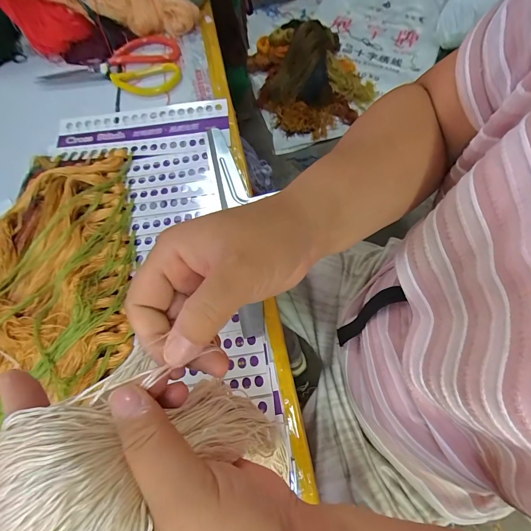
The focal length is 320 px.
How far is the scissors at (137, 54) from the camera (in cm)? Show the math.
Edges: (82, 69), (179, 49)
Physical size parallel to the image plane ≈ 14.9 cm
Apparent size = √((179 - 82)² + (69 - 49)²) = 99 px
Depth = focal length × physical size / apparent size = 320 × 14.9 / 99 = 48.2 cm
